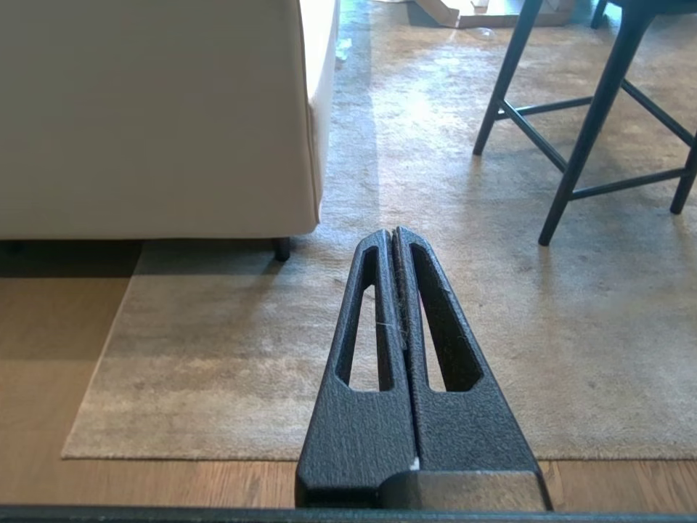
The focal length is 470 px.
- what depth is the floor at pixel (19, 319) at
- 997 millimetres
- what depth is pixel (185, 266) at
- 1072 millimetres
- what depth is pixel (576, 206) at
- 1174 millimetres
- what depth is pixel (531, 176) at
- 1253 millimetres
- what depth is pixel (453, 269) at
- 1048 millimetres
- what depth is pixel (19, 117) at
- 733 millimetres
